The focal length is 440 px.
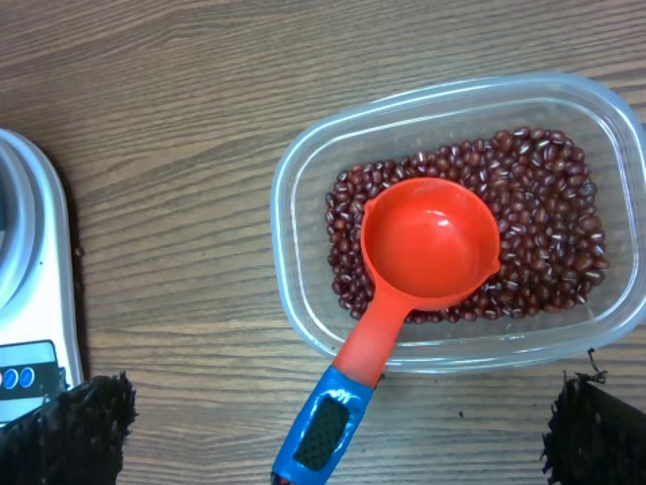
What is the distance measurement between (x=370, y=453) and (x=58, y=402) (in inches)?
8.58

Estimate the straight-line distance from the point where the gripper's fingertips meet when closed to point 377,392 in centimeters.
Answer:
17.5

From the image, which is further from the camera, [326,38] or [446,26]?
[326,38]

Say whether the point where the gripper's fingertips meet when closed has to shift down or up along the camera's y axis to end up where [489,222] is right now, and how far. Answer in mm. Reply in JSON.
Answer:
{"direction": "up", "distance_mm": 44}

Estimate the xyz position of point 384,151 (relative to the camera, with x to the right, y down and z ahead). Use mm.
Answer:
(32, -46, 222)

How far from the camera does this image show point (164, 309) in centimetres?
30.3

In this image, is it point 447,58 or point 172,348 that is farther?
point 172,348

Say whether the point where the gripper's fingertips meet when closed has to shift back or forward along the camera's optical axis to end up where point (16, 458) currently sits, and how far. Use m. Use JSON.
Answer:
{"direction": "back", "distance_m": 0.029}

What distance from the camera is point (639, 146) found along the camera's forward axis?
0.16m

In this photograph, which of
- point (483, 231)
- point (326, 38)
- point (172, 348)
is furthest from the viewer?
point (172, 348)

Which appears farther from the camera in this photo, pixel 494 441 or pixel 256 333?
pixel 256 333

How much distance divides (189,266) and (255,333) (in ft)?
0.21

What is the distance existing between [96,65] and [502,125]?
29.5 centimetres

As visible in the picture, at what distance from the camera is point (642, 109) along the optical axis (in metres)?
0.22

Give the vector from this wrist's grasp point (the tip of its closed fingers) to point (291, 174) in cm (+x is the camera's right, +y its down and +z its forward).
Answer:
(-1.9, -6.6, 10.8)

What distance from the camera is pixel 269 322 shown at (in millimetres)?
280

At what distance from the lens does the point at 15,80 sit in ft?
1.16

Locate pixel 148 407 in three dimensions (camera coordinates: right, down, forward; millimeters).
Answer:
(-118, 112, 303)

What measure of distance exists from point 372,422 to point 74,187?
10.57 inches

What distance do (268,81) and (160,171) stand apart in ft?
0.32

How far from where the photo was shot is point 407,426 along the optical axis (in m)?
0.25

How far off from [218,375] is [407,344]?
0.15 meters

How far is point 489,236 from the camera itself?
0.20 m

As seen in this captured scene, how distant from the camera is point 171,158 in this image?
0.31m

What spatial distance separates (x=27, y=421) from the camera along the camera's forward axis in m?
0.07

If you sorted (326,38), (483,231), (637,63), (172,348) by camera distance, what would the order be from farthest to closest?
(172,348) > (326,38) > (637,63) > (483,231)

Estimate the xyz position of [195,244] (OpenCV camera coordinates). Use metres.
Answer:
(-0.085, 0.001, 0.299)
